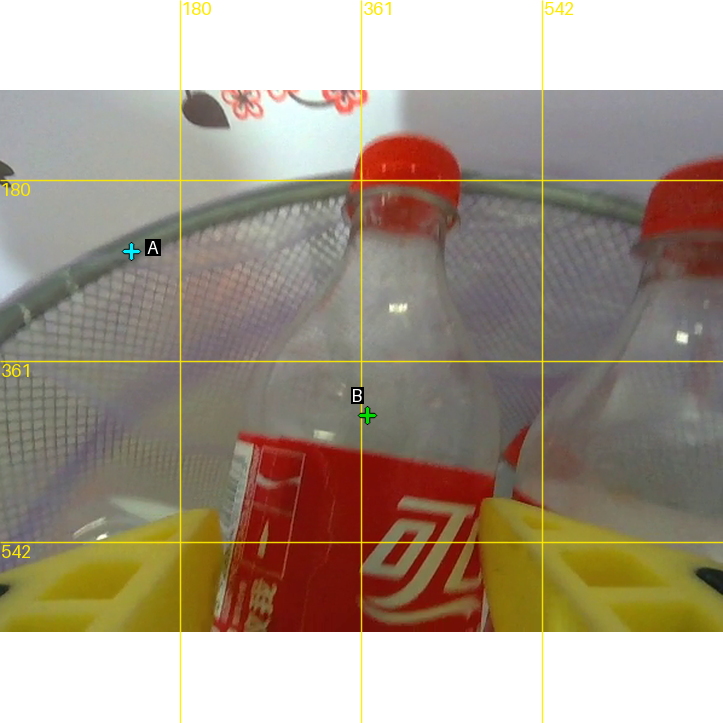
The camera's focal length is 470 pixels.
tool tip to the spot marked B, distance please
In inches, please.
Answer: 0.9
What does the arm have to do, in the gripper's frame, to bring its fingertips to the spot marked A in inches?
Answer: left by 2.6 / up by 1.5 / forward by 2.8
